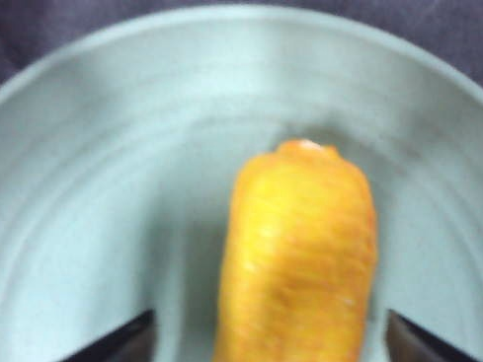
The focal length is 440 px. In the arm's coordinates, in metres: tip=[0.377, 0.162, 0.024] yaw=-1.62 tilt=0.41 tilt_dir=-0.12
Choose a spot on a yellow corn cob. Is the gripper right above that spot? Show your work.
Yellow corn cob: at (300, 258)
Going straight down, the gripper lands at: (272, 321)
Error right in the picture: about 0.005 m
Error up in the picture: about 0.019 m
Picture right, in the arm's axes = (cos(yaw), sin(yaw)) = (cos(-1.62), sin(-1.62)) = (-0.049, -0.999)
Picture up, in the arm's axes = (-sin(yaw), cos(yaw)) = (0.999, -0.049)
Move = error right * picture right + error up * picture up = 0.005 * (-0.049, -0.999) + 0.019 * (0.999, -0.049) = (0.019, -0.006) m
Goal = tip + move = (0.377, 0.162) + (0.019, -0.006) = (0.396, 0.156) m
Distance to move = sqrt(0.019^2 + (-0.006)^2) = 0.01992 m
Lined up (within 0.02 m)? 0.01992 < 0.02, so yes
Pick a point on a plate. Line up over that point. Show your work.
Plate: at (94, 167)
Going straight down, the gripper lands at: (272, 321)
Error right in the picture: about -0.053 m
Error up in the picture: about 0.045 m
Picture right, in the arm's axes = (cos(yaw), sin(yaw)) = (cos(-1.62), sin(-1.62)) = (-0.049, -0.999)
Picture up, in the arm's axes = (-sin(yaw), cos(yaw)) = (0.999, -0.049)
Move = error right * picture right + error up * picture up = -0.053 * (-0.049, -0.999) + 0.045 * (0.999, -0.049) = (0.048, 0.051) m
Goal = tip + move = (0.377, 0.162) + (0.048, 0.051) = (0.425, 0.213) m
Distance to move = sqrt(0.048^2 + 0.051^2) = 0.070 m
Lined up before the move (within 0.02 m)? 0.070 >= 0.02, so no
